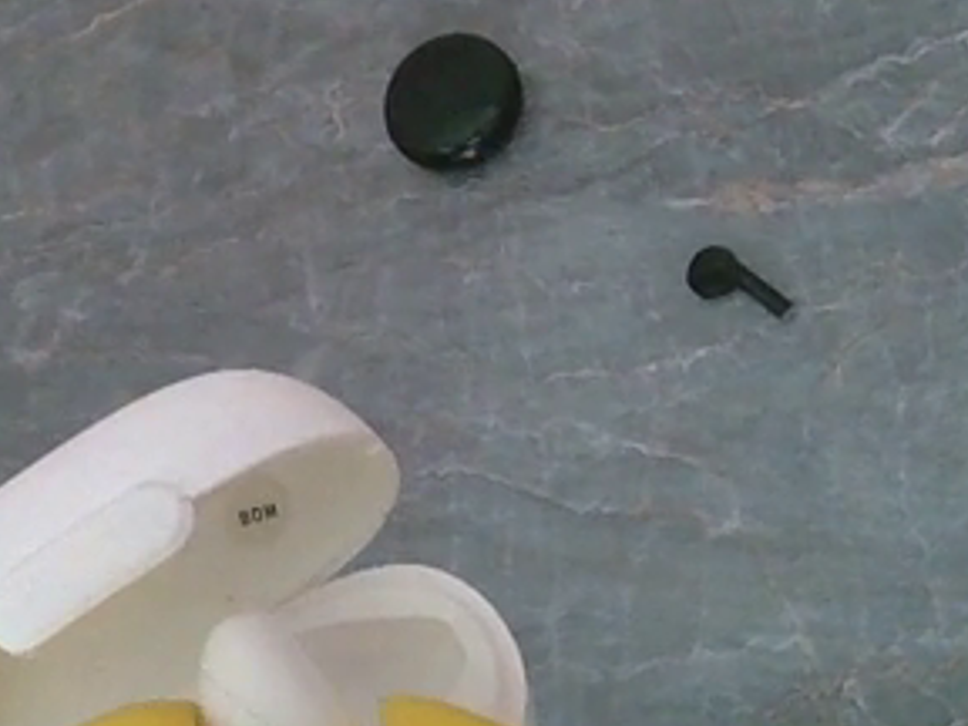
The real width of the black disc is roughly 4.8 cm.
The picture puts the black disc at a depth of 45.1 cm.
